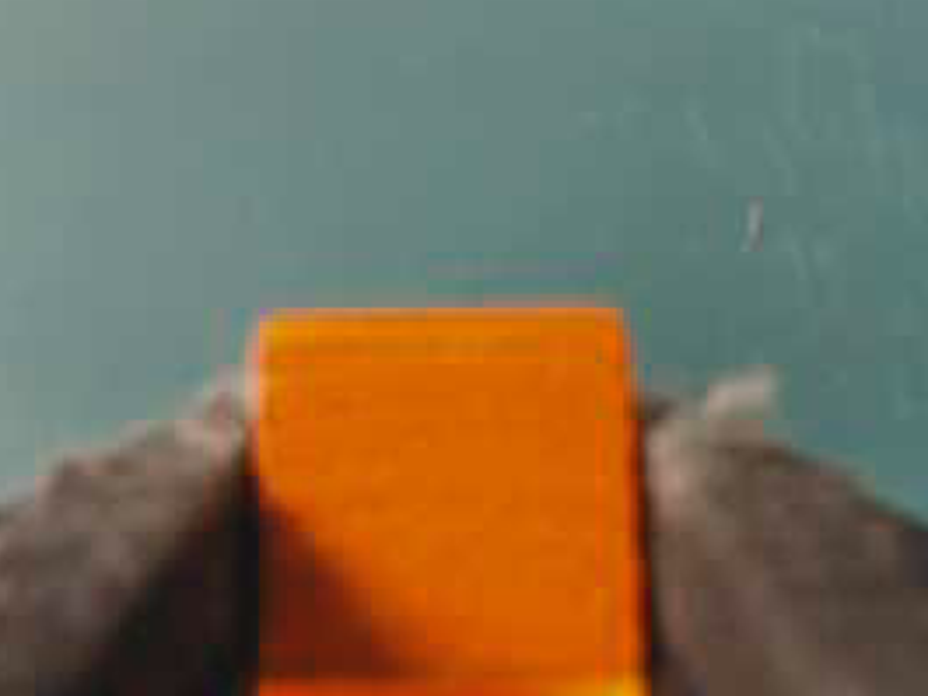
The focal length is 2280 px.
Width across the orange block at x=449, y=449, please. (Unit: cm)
~2.3 centimeters.

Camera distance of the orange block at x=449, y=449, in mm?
~141 millimeters.

